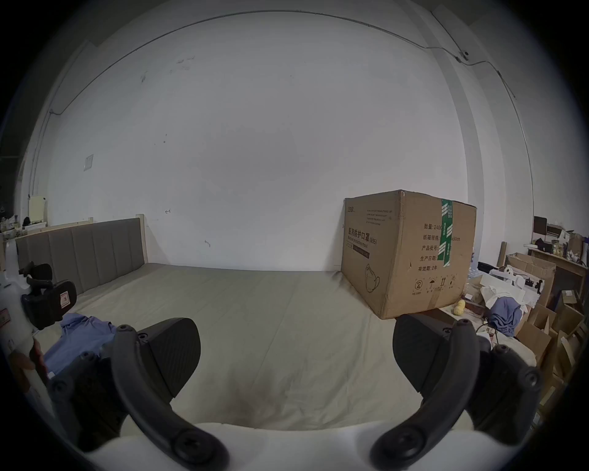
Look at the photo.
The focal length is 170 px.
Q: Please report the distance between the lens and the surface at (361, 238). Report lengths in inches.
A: Approx. 33.4 in.
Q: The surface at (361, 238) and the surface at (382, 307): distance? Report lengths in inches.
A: Approx. 14.5 in.
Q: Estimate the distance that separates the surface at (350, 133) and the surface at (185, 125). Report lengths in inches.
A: Approx. 47.5 in.
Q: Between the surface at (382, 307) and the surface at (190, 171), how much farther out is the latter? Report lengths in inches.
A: Approx. 17.1 in.
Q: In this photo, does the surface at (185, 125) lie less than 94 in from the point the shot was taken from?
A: Yes.
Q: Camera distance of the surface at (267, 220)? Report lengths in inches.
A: Approx. 43.8 in.
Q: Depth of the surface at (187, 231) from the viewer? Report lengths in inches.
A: Approx. 42.7 in.
